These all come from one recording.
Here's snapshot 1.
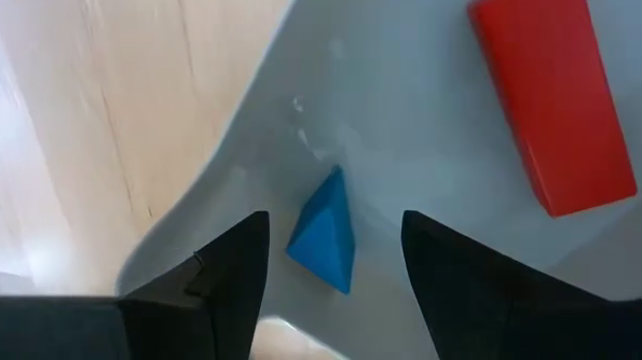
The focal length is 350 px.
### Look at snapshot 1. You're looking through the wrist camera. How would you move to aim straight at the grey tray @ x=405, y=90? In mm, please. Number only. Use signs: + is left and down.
[-32, -37]

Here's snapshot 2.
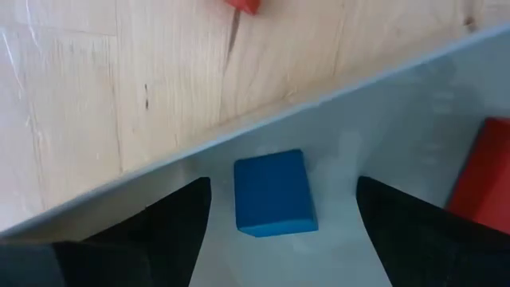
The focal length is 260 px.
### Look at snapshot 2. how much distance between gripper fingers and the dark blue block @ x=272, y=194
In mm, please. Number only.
6

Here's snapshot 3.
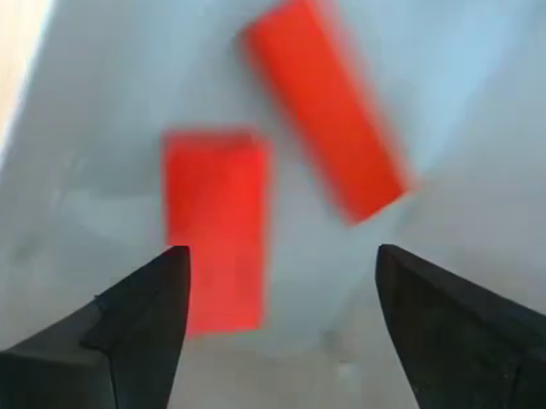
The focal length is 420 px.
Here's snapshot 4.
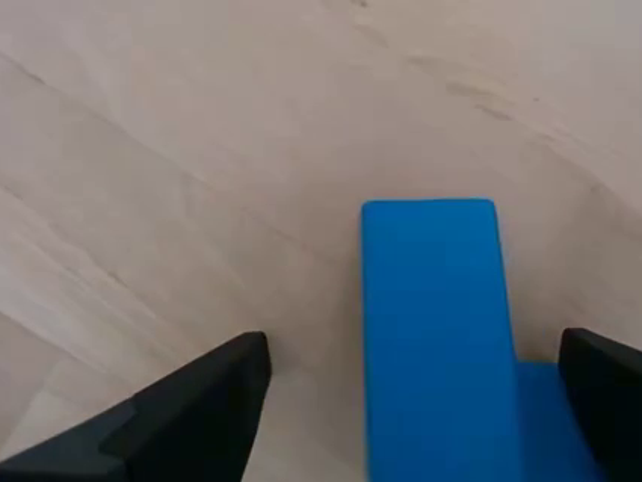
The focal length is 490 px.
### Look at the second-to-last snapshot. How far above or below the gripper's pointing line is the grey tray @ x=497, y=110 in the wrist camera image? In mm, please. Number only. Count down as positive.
-29

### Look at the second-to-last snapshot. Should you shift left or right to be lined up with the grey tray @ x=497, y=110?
right

